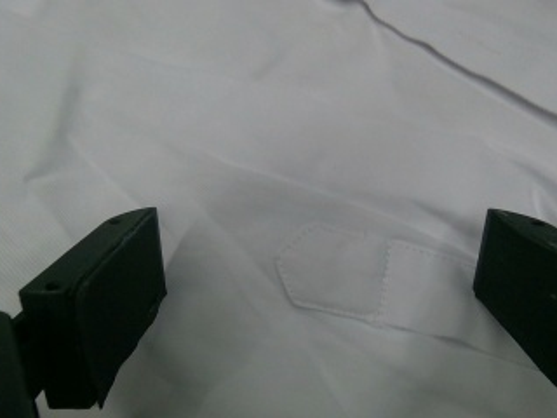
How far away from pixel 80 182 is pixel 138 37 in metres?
0.07

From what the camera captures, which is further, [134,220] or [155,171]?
[155,171]

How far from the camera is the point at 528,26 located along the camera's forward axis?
16.4 centimetres

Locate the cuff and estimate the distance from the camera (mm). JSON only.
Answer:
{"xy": [371, 281], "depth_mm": 103}

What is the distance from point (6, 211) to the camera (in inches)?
5.35

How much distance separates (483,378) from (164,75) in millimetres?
155

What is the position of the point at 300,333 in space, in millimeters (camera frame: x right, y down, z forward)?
(6, 33, 99)

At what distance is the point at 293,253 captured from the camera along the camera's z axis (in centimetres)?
10.9

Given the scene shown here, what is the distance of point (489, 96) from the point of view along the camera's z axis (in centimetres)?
15.0

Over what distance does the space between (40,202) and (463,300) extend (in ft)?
0.47

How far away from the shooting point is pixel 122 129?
14.9 centimetres

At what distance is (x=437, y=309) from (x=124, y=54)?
15.8 centimetres

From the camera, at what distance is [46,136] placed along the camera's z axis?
147mm

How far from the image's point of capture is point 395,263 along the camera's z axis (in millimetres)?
105

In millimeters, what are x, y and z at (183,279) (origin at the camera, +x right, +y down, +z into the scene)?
(-26, 20, 106)

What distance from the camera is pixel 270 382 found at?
9.3 cm

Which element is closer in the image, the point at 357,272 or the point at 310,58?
the point at 357,272

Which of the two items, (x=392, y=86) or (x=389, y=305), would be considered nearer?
(x=389, y=305)
